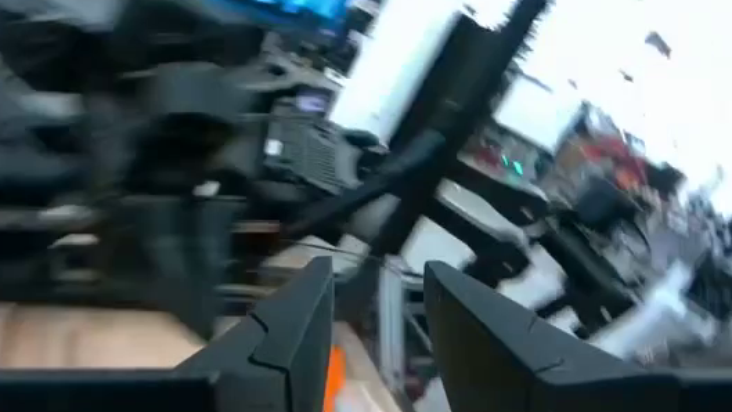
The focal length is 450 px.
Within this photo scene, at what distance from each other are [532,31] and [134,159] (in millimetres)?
400

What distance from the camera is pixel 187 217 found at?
24.4 cm

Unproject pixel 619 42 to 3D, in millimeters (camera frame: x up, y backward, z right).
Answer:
(1027, -2867, 1578)

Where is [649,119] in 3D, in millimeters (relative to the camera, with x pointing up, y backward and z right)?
(538, -2860, 1751)

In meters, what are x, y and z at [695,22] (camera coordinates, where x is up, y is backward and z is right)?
(1.116, -2.809, 1.995)

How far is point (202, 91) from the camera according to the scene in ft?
0.756

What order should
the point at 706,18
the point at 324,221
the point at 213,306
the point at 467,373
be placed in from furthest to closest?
the point at 706,18
the point at 324,221
the point at 213,306
the point at 467,373

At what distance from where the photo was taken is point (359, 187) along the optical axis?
1.579 ft

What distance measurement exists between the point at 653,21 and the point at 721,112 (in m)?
0.683

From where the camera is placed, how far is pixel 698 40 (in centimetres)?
281.5

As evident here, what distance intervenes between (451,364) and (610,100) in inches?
128.37

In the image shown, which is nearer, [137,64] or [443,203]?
[137,64]

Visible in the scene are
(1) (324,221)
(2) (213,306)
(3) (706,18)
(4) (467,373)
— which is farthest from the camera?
(3) (706,18)

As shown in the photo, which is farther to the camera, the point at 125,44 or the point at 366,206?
the point at 366,206

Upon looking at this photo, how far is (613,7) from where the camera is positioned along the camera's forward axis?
2.849 metres

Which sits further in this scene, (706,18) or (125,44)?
(706,18)

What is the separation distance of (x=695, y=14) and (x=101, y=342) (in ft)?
11.595

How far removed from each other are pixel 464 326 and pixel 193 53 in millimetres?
255

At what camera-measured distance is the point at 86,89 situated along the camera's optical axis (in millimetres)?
282

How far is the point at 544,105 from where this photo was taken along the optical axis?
9.285 ft

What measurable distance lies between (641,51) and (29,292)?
336.1 cm

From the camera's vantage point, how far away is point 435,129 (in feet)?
1.622

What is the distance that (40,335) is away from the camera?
0.339 meters
